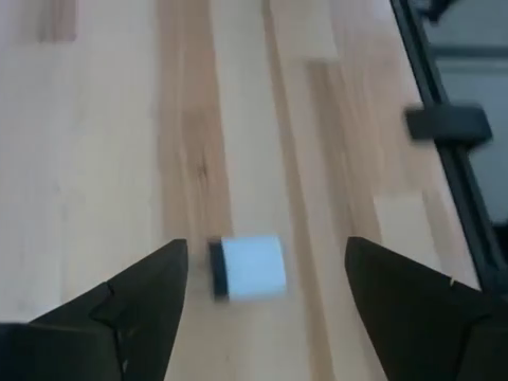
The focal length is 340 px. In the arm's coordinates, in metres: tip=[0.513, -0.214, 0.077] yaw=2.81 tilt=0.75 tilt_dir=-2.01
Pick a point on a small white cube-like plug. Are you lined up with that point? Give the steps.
Small white cube-like plug: at (249, 265)
Where the gripper would land if it went straight down: (251, 279)
Gap right in the image ~ -0.001 m
Gap up in the image ~ 0.007 m
Image right, in the arm's axes = (cos(yaw), sin(yaw)) = (cos(2.81), sin(2.81)) = (-0.946, 0.326)
Image up, in the arm's axes = (-sin(yaw), cos(yaw)) = (-0.326, -0.946)
Move = gap right * image right + gap up * image up = -0.001 * (-0.946, 0.326) + 0.007 * (-0.326, -0.946) = (-0.001, -0.007) m
Target = tip + move = (0.513, -0.214) + (-0.001, -0.007) = (0.512, -0.221) m
Distance to move = sqrt((-0.001)**2 + (-0.007)**2) = 0.007 m
Lined up (within 0.02 m)? 0.007 < 0.02, so yes
